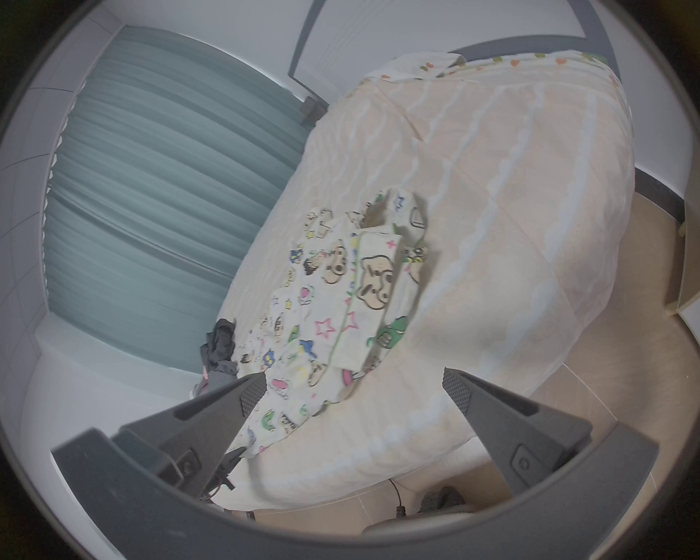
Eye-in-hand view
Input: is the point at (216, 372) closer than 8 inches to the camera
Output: No.
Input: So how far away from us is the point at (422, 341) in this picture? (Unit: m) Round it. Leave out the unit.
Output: 0.16
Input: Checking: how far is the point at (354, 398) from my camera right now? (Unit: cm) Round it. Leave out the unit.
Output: 18
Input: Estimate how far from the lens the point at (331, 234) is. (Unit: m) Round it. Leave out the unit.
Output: 0.33
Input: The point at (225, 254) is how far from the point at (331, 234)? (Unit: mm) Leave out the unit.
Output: 1676
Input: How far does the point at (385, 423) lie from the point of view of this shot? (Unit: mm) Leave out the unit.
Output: 152
